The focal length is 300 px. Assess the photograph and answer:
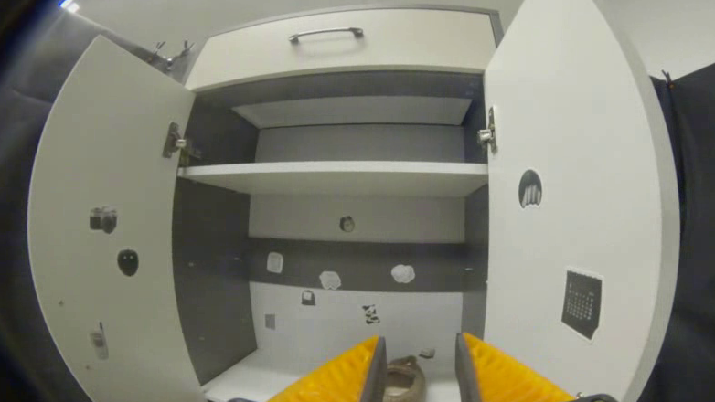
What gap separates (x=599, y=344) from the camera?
0.090 m

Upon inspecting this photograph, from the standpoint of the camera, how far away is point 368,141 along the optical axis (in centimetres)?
63.5

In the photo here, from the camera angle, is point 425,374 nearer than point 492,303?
No

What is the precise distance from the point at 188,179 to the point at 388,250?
42.5 centimetres

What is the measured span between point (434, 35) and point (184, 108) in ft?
1.322

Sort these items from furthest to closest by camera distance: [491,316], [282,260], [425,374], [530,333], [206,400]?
[282,260] > [425,374] > [206,400] > [491,316] > [530,333]

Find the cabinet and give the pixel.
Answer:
[343, 178]

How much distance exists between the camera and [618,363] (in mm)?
71

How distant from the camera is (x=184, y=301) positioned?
41.2 centimetres

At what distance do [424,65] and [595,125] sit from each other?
11.34 inches

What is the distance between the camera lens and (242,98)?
1.501ft

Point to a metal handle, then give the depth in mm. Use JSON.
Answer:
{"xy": [359, 33], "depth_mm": 365}

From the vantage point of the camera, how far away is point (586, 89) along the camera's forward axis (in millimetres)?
116

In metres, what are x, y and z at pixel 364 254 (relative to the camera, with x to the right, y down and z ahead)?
(0.013, 0.129, 0.617)

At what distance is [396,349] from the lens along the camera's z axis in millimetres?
574

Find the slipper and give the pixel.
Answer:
(402, 393)

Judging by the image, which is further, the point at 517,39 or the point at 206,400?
the point at 206,400

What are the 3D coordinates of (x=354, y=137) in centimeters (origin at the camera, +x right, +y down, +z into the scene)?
(-1.1, -16.0, 64.1)

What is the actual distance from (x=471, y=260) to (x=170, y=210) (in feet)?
1.718

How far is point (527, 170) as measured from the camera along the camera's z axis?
21.0 centimetres
